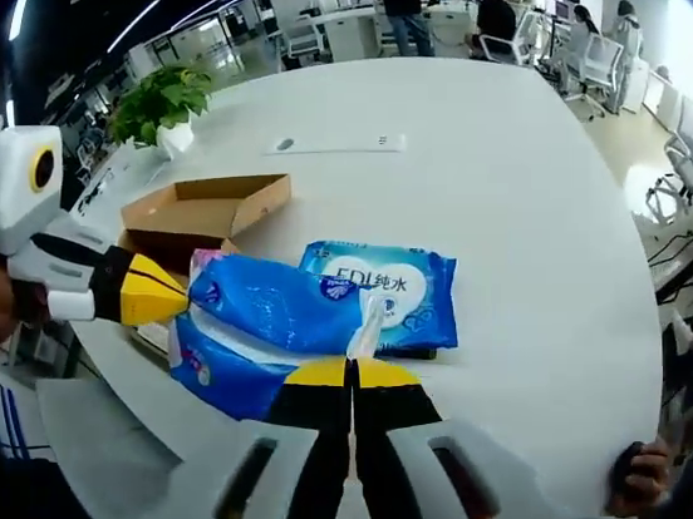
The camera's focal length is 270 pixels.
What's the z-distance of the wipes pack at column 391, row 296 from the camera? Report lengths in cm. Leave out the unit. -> 25.9
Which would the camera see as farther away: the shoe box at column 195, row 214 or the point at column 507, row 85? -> point at column 507, row 85
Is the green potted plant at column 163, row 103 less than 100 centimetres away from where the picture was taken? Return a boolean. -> true
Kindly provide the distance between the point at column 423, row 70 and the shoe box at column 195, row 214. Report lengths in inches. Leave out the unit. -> 29.2
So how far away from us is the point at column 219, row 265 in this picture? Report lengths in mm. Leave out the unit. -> 155
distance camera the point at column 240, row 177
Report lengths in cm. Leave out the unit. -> 41.2
